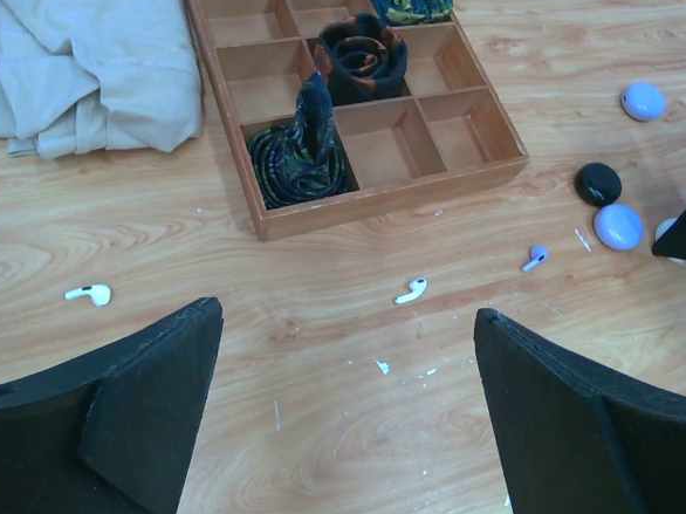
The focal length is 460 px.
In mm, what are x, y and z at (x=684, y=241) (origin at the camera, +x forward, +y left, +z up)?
(433, -329, 15)

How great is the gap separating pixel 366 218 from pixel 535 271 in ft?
0.564

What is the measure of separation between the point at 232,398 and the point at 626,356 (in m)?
0.361

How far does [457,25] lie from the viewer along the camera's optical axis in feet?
1.556

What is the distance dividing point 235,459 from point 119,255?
18.5 cm

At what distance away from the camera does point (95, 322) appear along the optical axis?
0.350 metres

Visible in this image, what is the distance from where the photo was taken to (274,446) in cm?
34.2

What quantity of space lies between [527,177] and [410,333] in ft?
0.723

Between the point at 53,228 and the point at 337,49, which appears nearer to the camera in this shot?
the point at 53,228

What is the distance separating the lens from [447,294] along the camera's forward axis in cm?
41.3

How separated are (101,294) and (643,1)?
778 millimetres

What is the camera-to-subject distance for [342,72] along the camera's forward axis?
38.6cm

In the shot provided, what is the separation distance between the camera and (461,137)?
47.8 centimetres

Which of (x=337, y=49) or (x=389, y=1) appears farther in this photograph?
(x=389, y=1)

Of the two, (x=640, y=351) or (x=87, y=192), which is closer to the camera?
(x=87, y=192)

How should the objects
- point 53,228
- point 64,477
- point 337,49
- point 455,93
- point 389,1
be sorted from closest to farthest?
point 64,477 < point 53,228 < point 337,49 < point 455,93 < point 389,1

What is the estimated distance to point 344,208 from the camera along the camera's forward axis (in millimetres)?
388

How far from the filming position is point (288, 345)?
0.370 meters

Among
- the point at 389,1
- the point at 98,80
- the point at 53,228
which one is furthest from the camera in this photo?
the point at 389,1

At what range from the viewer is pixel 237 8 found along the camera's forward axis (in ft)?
1.539

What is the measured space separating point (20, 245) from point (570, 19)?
67.2 cm

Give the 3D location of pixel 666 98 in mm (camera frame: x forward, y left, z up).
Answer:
(569, -411, 200)

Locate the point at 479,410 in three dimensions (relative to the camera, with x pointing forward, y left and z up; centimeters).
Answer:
(38.0, -11.4, -12.8)
